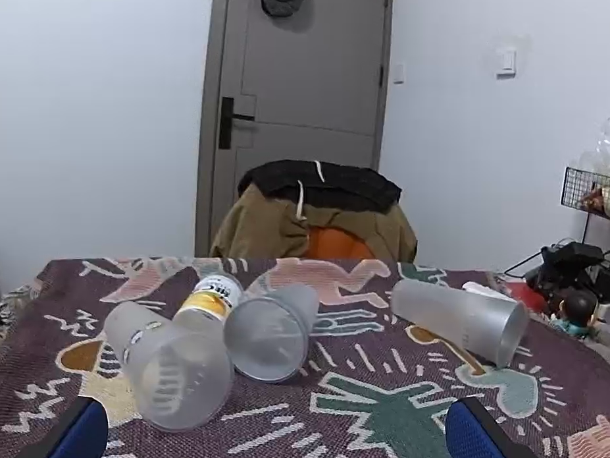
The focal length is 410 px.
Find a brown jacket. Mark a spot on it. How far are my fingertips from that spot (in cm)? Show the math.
Where the fingertips would meet: at (273, 386), depth ≈ 13.1 cm
Brown jacket: at (261, 225), depth ≈ 118.9 cm
Forward = object depth - fingertip depth = 118.9 - 13.1 = 105.8 cm
Right of the fingertips ≈ -3.6 cm
Down from the fingertips ≈ -19.6 cm
Total distance = √(forward² + right² + down²) = √(105.8² + (-3.6)² + (-19.6)²) = 107.7 cm
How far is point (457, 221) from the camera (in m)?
1.403
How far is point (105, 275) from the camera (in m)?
0.570
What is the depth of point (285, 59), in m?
1.673
